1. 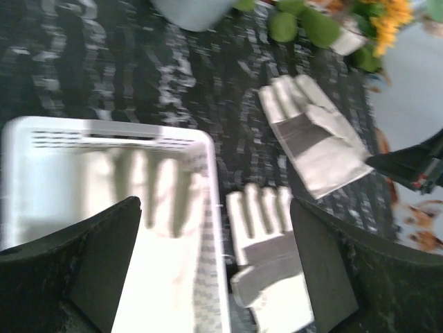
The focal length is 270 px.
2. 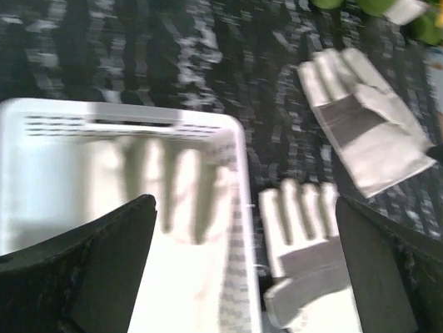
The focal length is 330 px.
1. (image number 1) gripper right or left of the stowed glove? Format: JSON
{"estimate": "left"}
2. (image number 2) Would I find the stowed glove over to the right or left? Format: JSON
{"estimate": "right"}
